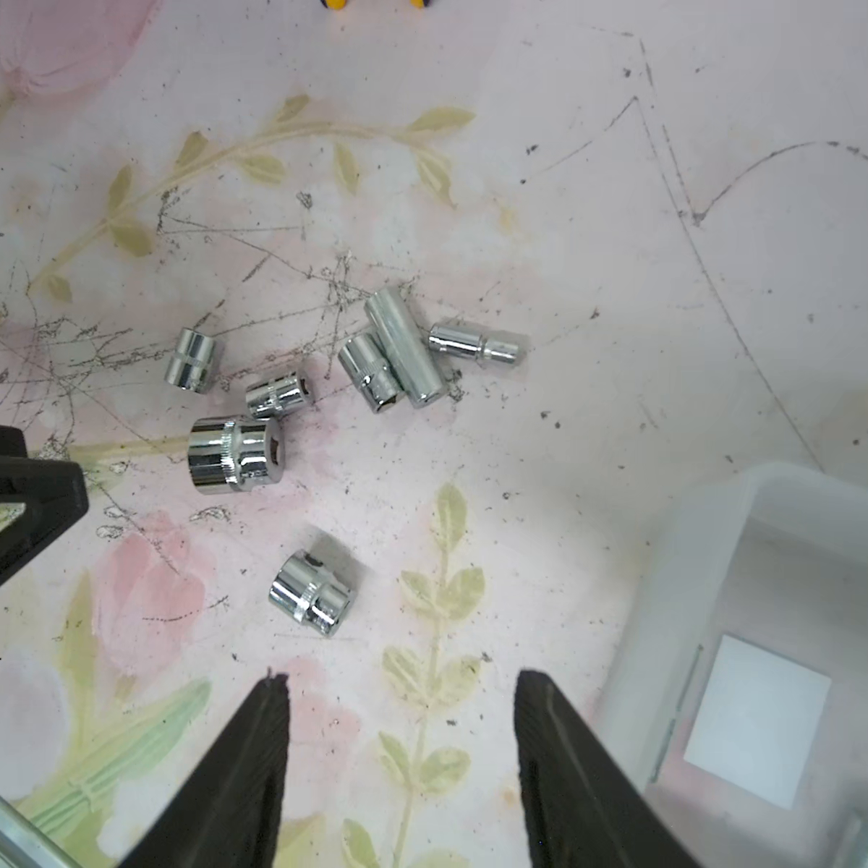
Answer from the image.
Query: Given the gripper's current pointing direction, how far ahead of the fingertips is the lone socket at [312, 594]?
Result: 83 millimeters.
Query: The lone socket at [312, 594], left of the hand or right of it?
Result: Left.
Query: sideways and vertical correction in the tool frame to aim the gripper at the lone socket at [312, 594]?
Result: Left 35 millimeters, down 56 millimeters.
